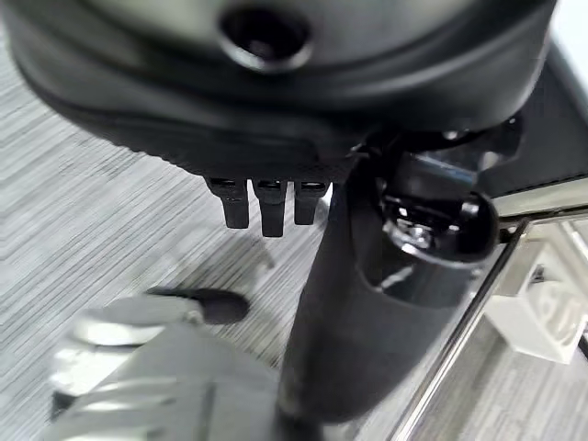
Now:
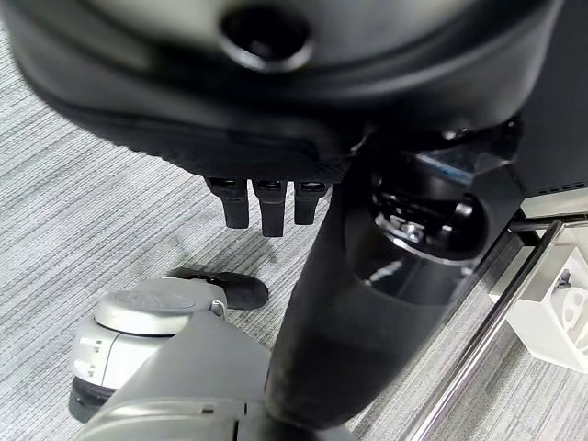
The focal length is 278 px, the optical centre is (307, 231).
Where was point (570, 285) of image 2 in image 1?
[544, 279]
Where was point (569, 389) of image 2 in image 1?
[553, 381]
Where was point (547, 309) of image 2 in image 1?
[523, 303]
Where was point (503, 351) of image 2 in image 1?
[485, 347]
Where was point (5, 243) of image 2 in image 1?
out of view
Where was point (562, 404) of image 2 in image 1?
[548, 397]
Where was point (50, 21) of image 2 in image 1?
on the gripper
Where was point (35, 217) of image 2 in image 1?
[25, 230]
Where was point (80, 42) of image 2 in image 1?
on the gripper
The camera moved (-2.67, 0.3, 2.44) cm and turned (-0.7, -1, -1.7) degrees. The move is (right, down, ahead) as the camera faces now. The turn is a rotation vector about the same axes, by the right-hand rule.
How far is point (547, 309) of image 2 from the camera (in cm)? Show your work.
In image 1: (523, 303)
Lens distortion: small
With the camera's turn undone = (523, 303) rotated by (0.7, 1, 1.7) degrees = (528, 307)
Shift in x = 528 - 547 = -19 px
Pixels from centre = 528 - 307 = 221 px
Depth = (focal length × move right - pixels from centre × move ahead) / shift = (278 × (-2.67) - 221 × 2.44) / (-19) = (-742.26 - 539.24) / (-19) = -1281.5 / (-19) = 67.4 cm
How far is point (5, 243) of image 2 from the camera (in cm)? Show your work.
In image 1: out of view, so can't triangulate
Depth by eye ≈ 50.1 cm
